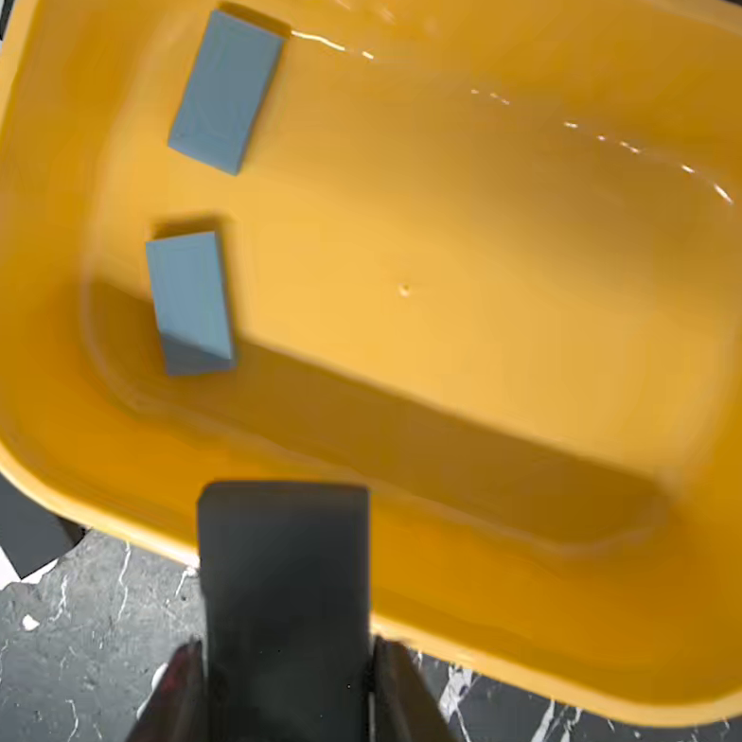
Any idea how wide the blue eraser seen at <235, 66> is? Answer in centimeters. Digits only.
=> 2.4
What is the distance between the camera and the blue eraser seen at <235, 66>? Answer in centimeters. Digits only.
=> 20.7
